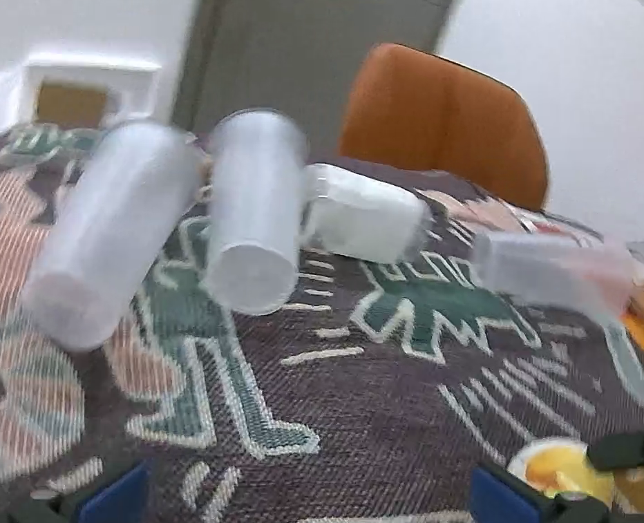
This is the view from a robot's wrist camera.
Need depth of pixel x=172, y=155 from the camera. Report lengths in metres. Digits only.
0.315
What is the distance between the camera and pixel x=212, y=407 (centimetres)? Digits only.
24.4
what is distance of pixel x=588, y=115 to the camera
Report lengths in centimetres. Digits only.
115.6
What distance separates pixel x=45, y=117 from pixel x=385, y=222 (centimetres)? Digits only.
150.5
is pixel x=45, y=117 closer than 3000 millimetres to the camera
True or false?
True.
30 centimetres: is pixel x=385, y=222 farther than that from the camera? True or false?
True.
